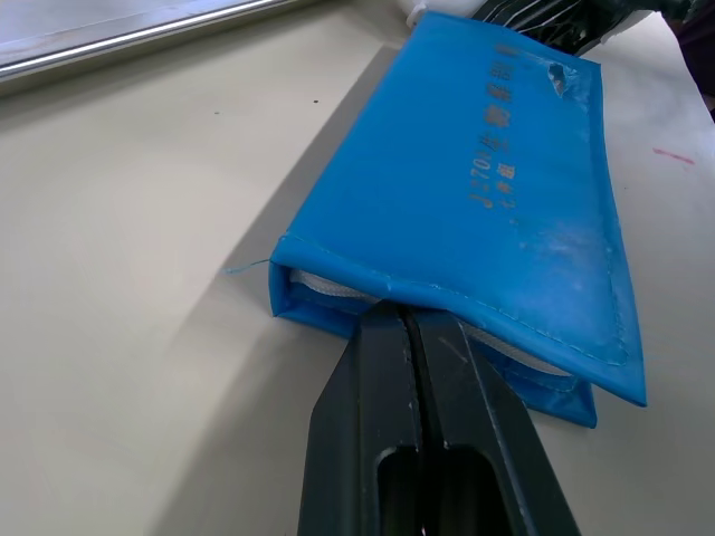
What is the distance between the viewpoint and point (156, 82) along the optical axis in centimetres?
15.1

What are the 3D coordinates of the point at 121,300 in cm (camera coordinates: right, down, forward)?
(-5.3, 0.7, 9.9)

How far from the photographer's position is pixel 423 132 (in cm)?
13.0

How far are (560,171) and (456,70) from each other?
0.057 m

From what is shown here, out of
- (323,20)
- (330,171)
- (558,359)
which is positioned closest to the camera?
(558,359)

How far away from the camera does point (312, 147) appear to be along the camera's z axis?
14.7 centimetres

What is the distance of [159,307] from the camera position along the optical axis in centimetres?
9.9

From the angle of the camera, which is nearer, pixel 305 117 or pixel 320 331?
pixel 320 331

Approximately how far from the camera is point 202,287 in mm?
105

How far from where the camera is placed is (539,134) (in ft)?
0.473

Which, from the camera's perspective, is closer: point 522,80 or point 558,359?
point 558,359

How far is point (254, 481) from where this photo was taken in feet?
0.265

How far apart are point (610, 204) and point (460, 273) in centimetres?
6.6

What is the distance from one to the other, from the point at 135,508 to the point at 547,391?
9.0 centimetres

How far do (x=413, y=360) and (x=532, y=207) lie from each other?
6.5cm

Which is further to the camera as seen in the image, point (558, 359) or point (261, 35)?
point (261, 35)

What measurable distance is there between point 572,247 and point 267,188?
8.5 cm

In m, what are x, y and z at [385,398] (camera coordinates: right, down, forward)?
(0.004, 0.019, 0.063)

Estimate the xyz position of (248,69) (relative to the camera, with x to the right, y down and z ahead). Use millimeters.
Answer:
(-42, -77, 170)

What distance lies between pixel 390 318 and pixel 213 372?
3.9 cm

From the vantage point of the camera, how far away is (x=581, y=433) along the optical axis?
0.340 ft

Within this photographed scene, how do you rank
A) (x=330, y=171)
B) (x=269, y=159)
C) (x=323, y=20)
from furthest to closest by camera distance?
(x=323, y=20) > (x=269, y=159) > (x=330, y=171)

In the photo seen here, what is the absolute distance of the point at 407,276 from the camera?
0.290 ft
